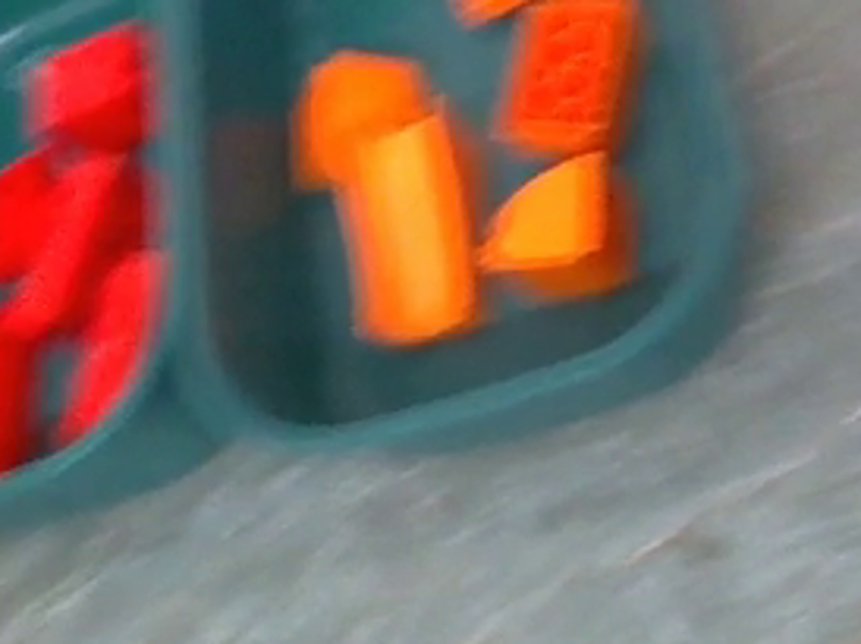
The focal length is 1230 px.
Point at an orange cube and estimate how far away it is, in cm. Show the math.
Position in the image: (573, 70)
Edges: (509, 58), (632, 85)
Size in the image = √((632 - 509)² + (85 - 58)²) = 126 px
Real size ≈ 4.0 cm
Distance from the camera = focal length × real size / size in the image = 1230 × 4.0 / 126 = 39.0 cm
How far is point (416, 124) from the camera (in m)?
0.41
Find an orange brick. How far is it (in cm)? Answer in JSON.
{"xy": [567, 234], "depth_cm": 34.8}
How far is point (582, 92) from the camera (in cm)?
37.8
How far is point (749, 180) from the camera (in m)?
0.37
